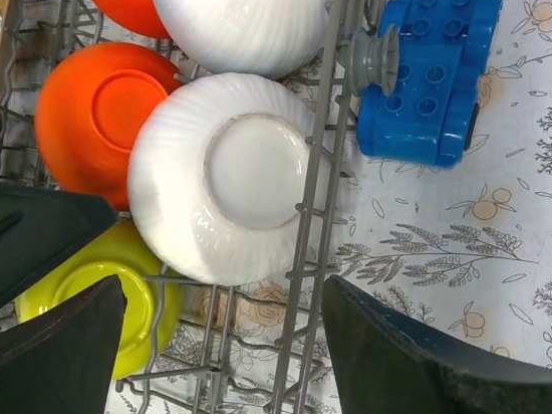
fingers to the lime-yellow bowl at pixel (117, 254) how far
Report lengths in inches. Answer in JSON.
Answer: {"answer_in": 4.9}
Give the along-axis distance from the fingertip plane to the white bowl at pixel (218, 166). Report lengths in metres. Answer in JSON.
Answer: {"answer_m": 0.064}
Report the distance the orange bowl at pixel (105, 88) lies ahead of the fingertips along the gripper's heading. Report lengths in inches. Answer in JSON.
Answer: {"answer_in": 5.3}
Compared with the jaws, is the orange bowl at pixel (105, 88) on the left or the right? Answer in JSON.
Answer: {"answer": "left"}
